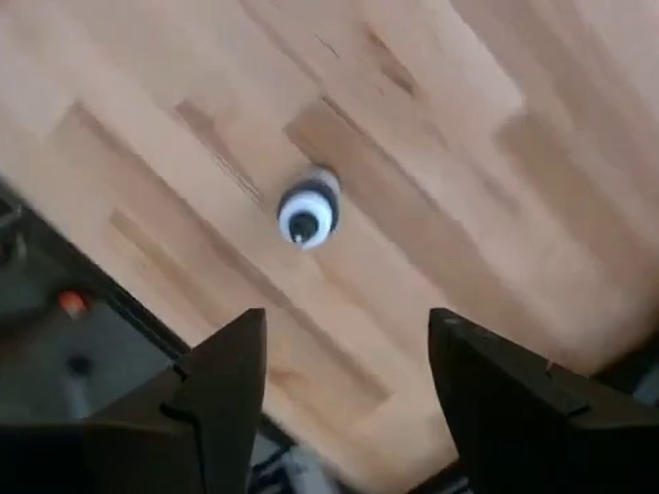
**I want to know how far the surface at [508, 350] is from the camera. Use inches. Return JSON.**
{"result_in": 3.2}

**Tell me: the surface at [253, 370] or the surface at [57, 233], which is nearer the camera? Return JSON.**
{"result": "surface at [253, 370]"}

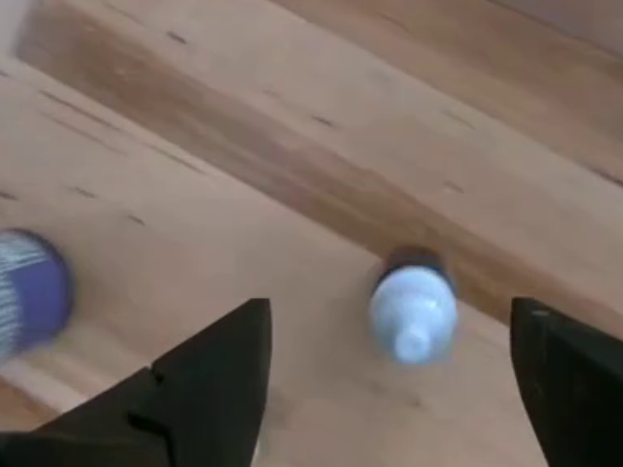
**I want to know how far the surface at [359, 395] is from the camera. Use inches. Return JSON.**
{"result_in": 5.7}

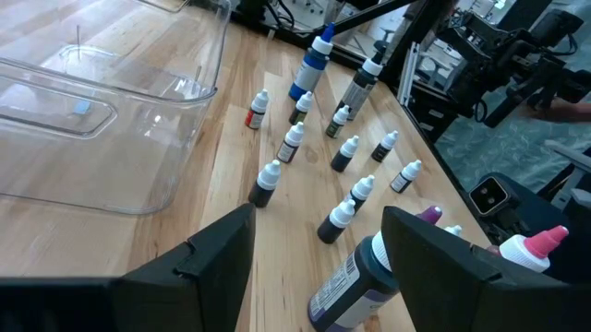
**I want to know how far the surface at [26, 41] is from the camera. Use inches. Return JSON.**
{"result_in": 12.1}

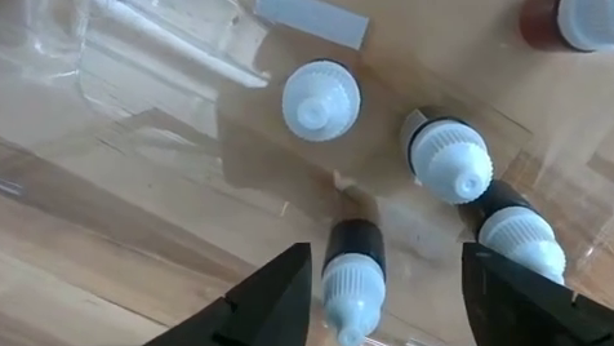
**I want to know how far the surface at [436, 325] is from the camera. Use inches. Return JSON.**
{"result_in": 5.8}

